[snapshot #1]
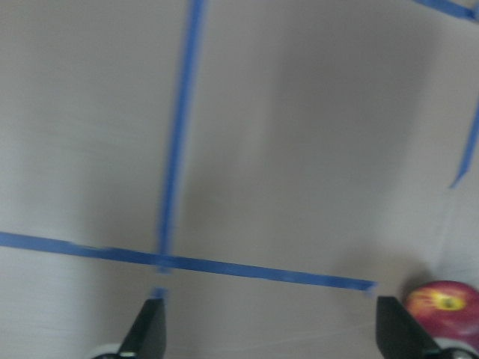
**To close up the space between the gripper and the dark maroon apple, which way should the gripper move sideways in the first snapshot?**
right

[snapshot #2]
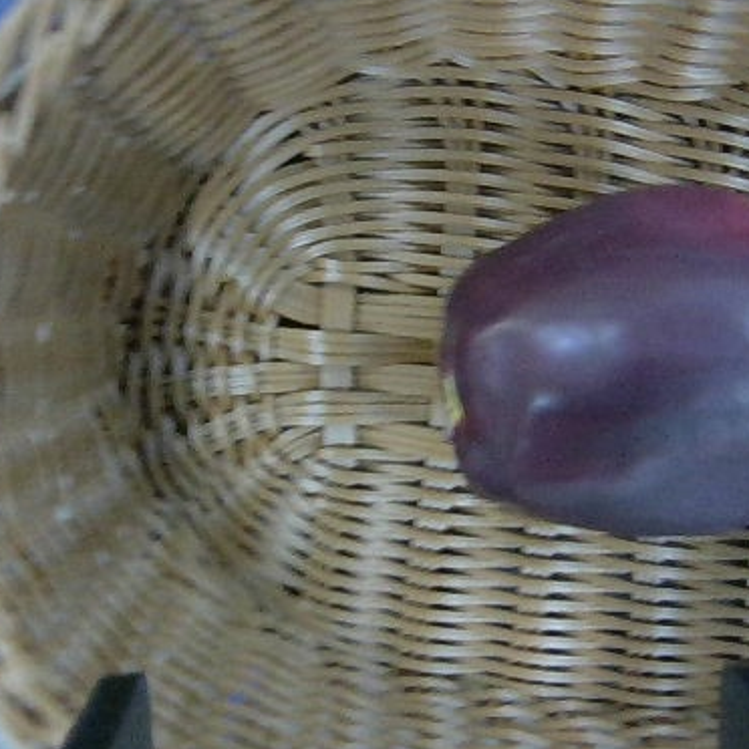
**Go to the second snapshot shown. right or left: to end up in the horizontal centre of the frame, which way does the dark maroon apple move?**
left

